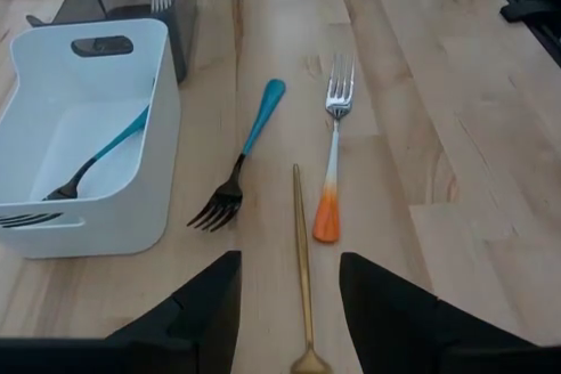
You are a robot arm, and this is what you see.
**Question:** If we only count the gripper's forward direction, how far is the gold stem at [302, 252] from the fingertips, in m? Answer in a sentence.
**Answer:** The gold stem at [302, 252] lies ahead of the gripper tips, along the gripper axis, by 0.151 meters.

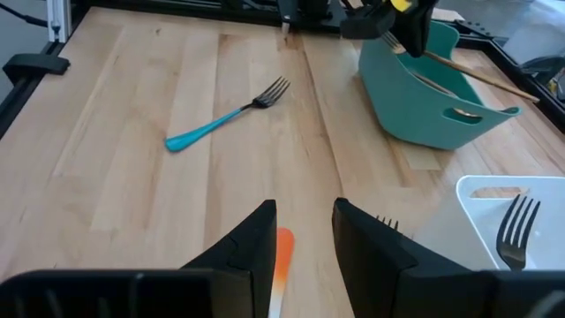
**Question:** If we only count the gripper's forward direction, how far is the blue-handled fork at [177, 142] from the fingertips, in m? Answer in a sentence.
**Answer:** The blue-handled fork at [177, 142] lies ahead of the gripper tips, along the gripper axis, by 0.192 meters.

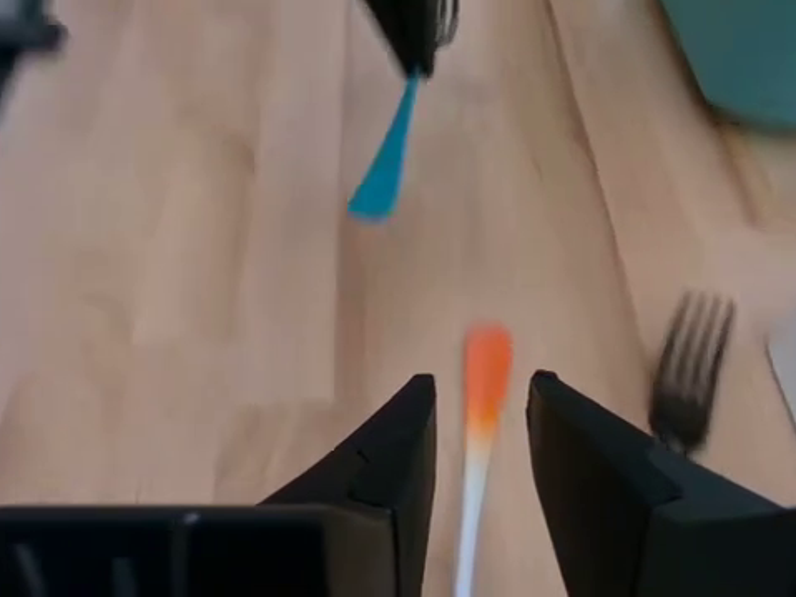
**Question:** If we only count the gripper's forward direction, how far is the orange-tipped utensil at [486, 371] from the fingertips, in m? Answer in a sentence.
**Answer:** The orange-tipped utensil at [486, 371] lies ahead of the gripper tips, along the gripper axis, by 0.112 meters.

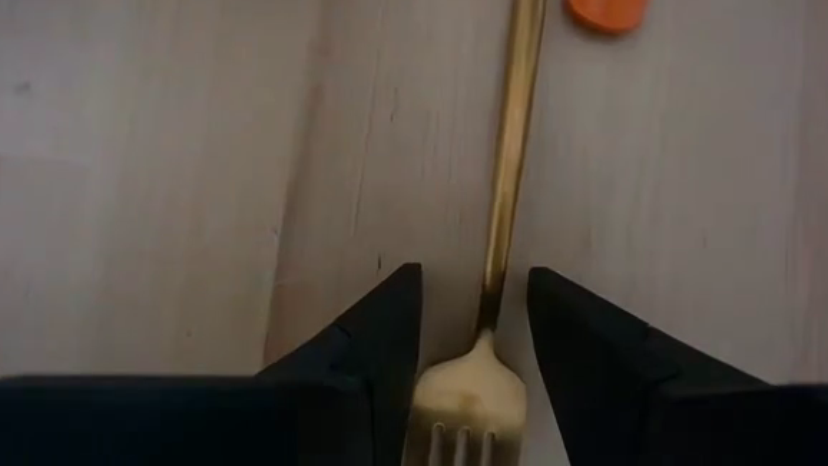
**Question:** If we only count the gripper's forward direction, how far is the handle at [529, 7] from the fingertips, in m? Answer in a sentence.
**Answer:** The handle at [529, 7] lies ahead of the gripper tips, along the gripper axis, by 0.022 meters.

